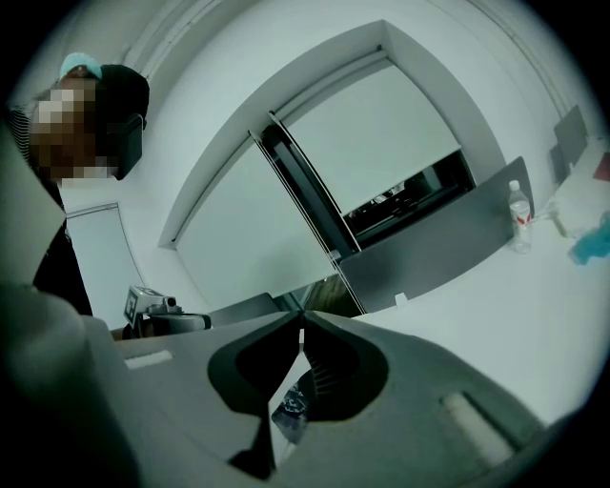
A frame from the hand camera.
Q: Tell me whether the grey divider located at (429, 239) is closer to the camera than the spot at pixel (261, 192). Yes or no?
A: Yes.
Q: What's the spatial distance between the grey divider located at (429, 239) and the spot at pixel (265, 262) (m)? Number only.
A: 0.734
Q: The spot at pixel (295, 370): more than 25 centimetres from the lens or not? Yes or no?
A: Yes.
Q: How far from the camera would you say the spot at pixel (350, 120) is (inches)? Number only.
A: 19.6
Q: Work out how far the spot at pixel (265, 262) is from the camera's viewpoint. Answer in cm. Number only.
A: 78.4
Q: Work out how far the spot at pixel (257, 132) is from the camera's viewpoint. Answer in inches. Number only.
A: 25.3
